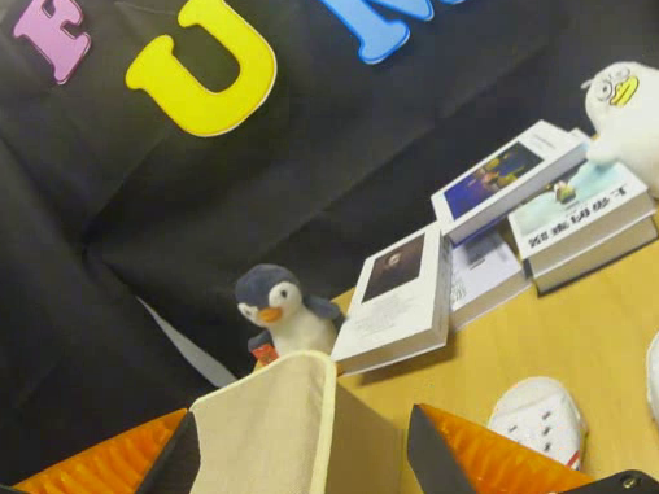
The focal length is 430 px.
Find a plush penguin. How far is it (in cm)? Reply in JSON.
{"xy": [297, 318], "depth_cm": 65.0}
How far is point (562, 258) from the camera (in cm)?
41.0
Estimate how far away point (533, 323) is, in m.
0.421
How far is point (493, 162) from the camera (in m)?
0.614
